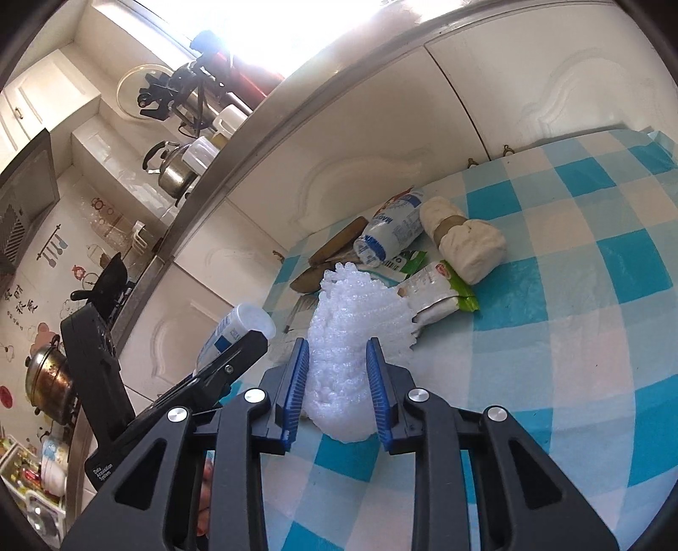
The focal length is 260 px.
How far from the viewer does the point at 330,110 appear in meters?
0.273

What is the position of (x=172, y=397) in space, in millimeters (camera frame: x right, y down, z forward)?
(-92, 63, 110)

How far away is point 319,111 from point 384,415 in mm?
329

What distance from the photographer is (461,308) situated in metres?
0.172

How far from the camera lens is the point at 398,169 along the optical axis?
32.1 cm

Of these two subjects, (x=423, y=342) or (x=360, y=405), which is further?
(x=423, y=342)

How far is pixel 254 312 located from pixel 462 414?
15.9 cm

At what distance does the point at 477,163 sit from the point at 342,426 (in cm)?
32.4

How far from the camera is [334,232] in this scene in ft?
1.334

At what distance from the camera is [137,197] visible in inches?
32.68

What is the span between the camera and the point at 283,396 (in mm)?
77

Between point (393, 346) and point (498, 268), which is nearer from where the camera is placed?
point (393, 346)

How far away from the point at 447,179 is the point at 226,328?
0.973 feet

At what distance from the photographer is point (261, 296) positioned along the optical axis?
2.345 ft

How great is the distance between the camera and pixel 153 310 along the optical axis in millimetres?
629

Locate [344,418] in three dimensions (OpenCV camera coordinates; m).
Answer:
(0.002, 0.063, 0.109)

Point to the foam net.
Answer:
(348, 339)

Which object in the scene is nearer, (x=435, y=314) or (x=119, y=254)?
(x=435, y=314)
